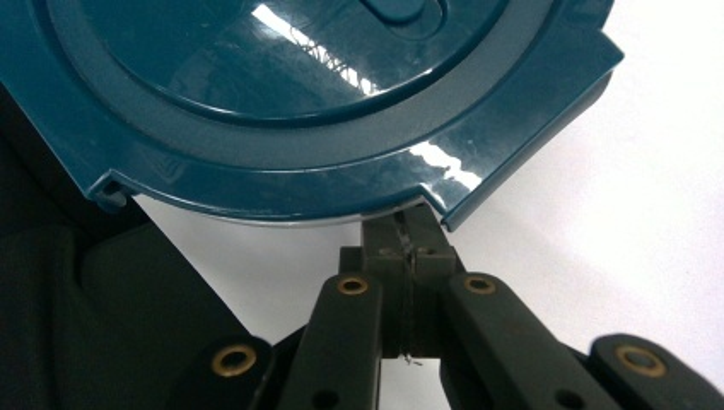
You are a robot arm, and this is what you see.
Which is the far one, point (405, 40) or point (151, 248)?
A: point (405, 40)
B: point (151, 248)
B: point (151, 248)
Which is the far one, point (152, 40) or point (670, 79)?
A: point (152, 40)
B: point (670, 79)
B: point (670, 79)
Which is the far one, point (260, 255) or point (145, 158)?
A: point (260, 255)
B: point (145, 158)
A: point (260, 255)
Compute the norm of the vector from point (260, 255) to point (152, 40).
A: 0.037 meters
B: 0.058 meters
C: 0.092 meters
C: 0.092 meters
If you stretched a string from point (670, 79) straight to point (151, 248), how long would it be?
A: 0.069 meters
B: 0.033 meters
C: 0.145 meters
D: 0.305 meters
D: 0.305 meters
